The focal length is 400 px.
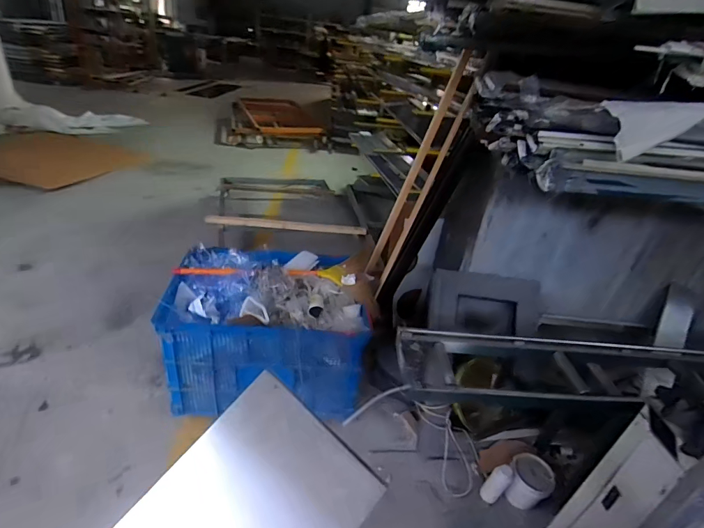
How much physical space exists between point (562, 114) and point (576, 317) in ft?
4.548

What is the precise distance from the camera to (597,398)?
1383mm

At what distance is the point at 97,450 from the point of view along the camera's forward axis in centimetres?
162.2

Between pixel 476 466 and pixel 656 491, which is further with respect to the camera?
pixel 476 466

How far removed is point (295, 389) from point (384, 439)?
589 millimetres

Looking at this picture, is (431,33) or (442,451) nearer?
(431,33)

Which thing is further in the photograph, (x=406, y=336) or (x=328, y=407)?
(x=328, y=407)

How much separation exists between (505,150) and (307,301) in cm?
95.8

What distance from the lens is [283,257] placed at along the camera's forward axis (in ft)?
6.128

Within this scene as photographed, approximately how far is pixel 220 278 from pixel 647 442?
1552 millimetres

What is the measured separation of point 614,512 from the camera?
1139mm

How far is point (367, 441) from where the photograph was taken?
1.927 metres

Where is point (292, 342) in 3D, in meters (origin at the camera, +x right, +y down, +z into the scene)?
(-0.236, 0.310, 1.567)

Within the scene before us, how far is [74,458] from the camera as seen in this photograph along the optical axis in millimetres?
1583

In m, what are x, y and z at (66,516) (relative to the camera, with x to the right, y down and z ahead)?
(-1.048, 0.927, 1.455)

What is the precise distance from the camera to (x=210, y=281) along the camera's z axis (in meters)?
1.697

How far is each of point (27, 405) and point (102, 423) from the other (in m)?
0.344

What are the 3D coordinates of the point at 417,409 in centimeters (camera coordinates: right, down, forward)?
(29.6, 65.4, 178.4)

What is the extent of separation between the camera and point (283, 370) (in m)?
1.589

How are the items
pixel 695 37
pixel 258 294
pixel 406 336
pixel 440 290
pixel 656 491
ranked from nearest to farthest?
1. pixel 695 37
2. pixel 656 491
3. pixel 406 336
4. pixel 258 294
5. pixel 440 290

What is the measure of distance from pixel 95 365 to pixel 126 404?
31.9 cm

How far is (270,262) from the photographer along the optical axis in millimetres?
1835

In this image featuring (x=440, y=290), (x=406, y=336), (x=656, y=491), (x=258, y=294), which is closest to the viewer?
(x=656, y=491)
